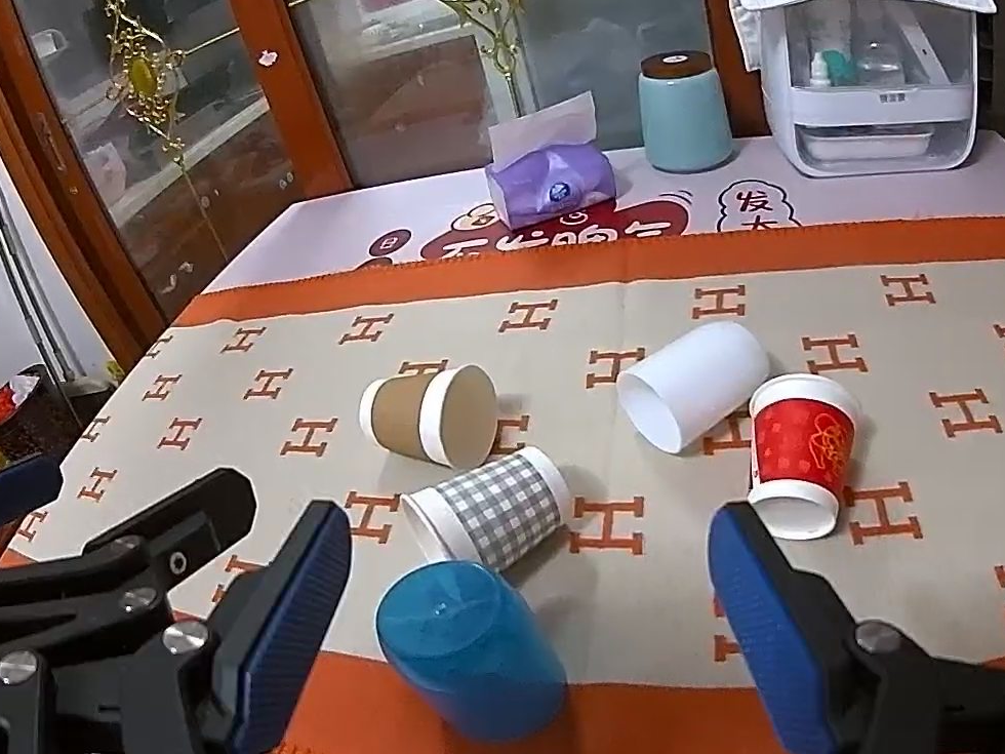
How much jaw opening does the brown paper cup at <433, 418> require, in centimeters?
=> Maybe 6 centimeters.
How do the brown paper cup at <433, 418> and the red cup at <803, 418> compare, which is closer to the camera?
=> The red cup is nearer the lens.
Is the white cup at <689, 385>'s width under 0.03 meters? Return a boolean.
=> false
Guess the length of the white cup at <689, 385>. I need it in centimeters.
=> Probably 10 centimeters.
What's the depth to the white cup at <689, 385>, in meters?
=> The white cup at <689, 385> sits about 0.39 meters away.
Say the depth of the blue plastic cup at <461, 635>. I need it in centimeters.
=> The blue plastic cup at <461, 635> sits about 24 centimeters away.
